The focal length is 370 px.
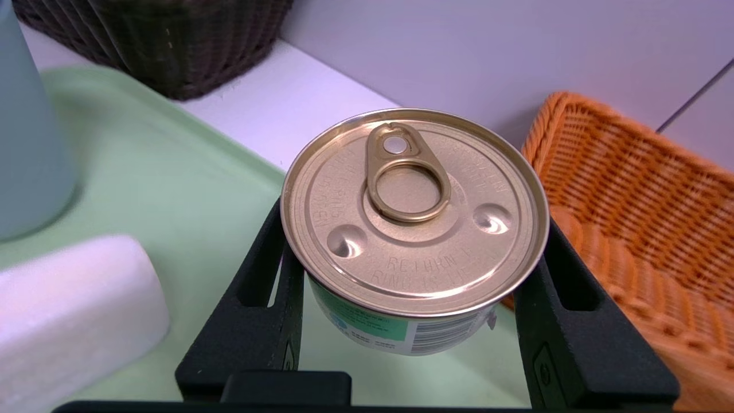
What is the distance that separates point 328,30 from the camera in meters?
0.356

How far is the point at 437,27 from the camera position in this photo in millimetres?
305

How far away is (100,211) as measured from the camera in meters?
0.204

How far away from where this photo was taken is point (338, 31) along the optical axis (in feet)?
1.148

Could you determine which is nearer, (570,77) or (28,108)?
(28,108)

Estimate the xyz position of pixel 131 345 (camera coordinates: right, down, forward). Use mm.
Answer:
(-98, 56, 152)

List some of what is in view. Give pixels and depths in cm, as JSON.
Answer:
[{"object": "green label", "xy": [367, 327], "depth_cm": 9.2}]

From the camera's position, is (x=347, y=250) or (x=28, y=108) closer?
(x=347, y=250)

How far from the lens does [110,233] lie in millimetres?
198

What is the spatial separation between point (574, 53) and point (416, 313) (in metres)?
0.274

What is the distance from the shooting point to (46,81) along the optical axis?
0.243m

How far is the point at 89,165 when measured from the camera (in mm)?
221

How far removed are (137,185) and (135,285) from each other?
11.6 centimetres

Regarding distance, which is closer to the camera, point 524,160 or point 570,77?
point 524,160

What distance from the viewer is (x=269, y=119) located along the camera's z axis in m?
0.302

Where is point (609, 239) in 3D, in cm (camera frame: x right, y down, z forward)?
(19.8, 2.5, 30.4)

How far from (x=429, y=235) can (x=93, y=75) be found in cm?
28.4

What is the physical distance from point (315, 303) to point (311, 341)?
0.068 ft
